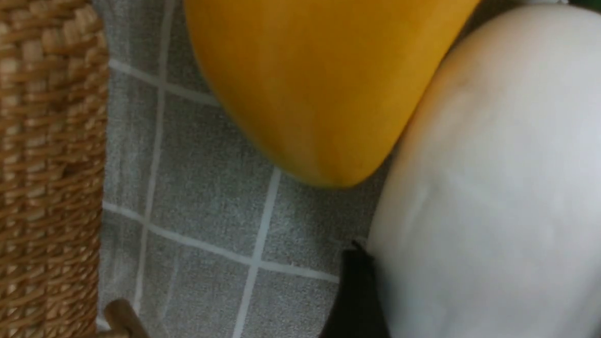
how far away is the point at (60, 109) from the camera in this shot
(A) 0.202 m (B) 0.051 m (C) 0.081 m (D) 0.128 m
(D)
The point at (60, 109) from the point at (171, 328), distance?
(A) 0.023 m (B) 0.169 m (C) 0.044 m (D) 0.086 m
(D)
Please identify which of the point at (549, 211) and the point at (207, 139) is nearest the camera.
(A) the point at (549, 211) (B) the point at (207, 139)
(A)
